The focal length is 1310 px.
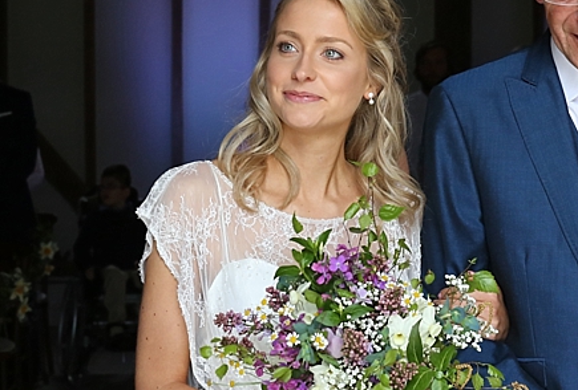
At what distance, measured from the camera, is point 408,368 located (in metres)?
2.01

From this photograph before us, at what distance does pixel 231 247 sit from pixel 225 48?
32.1ft

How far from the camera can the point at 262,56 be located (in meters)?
2.57

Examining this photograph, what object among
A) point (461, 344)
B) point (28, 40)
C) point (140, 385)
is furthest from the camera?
point (28, 40)

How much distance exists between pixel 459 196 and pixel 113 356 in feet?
23.3

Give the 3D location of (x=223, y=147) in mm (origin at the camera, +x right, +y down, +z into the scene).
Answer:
(-125, -91, 2521)

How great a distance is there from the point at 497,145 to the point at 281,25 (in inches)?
17.9

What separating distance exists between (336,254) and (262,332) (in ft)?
0.58

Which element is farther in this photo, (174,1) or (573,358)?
(174,1)

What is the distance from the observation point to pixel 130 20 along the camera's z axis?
11.9 m

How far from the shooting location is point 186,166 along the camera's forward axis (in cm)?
247

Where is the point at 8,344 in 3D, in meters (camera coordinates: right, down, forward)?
(-1.32, 0.71, 6.12)

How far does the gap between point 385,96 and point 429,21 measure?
378 inches

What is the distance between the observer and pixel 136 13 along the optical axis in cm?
1191

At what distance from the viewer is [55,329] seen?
9846 millimetres

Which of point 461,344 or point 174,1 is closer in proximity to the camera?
point 461,344

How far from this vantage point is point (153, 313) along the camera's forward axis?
236cm

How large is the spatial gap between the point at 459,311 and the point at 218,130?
33.6 ft

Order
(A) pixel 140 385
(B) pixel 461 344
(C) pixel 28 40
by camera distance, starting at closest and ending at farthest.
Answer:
(B) pixel 461 344
(A) pixel 140 385
(C) pixel 28 40

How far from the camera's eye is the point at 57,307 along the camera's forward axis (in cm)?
1091

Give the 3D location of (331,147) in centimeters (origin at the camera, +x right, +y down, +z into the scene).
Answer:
(8, -9, 252)

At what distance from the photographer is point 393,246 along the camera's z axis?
249 centimetres

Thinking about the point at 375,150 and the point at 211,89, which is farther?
the point at 211,89
